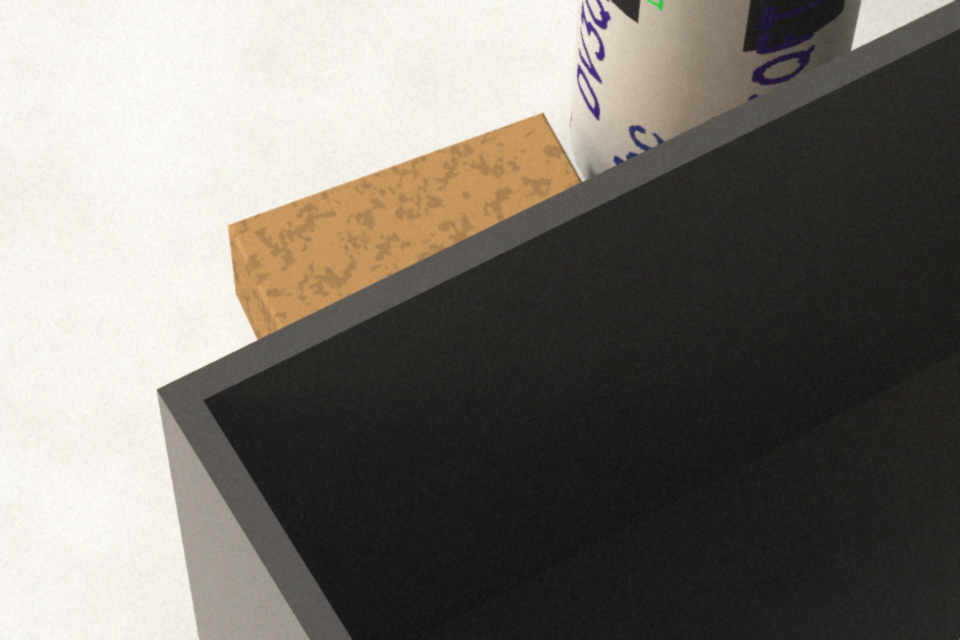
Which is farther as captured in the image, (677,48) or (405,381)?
(677,48)

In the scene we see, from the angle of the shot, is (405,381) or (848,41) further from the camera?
(848,41)

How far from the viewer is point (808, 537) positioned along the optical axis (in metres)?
0.52

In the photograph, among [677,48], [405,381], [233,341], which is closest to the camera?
[405,381]

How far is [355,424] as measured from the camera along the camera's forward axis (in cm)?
42.7

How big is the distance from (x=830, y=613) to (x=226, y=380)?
0.16 meters

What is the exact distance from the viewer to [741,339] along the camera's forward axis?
1.575 ft

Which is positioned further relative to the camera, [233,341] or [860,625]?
[233,341]

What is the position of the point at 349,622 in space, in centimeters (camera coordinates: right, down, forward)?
(-2.3, 5.3, 48.4)

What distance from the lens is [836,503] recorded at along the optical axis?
1.710ft

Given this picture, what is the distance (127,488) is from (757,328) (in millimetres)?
127

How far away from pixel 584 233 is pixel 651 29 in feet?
0.30

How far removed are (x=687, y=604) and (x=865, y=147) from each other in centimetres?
10.4

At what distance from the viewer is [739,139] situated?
42.3 cm

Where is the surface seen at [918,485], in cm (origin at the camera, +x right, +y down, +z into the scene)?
(8.3, 3.1, 52.4)

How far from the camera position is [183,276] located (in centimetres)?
54.9

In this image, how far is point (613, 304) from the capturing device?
1.453 feet

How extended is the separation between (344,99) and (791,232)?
143 mm

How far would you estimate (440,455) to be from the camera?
452mm

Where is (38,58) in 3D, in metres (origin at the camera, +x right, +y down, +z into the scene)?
(-0.092, -0.054, 0.577)

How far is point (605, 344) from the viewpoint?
1.485 feet

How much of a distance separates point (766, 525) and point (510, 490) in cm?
6.4

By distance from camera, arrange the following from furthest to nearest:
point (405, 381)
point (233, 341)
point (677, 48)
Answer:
point (233, 341)
point (677, 48)
point (405, 381)
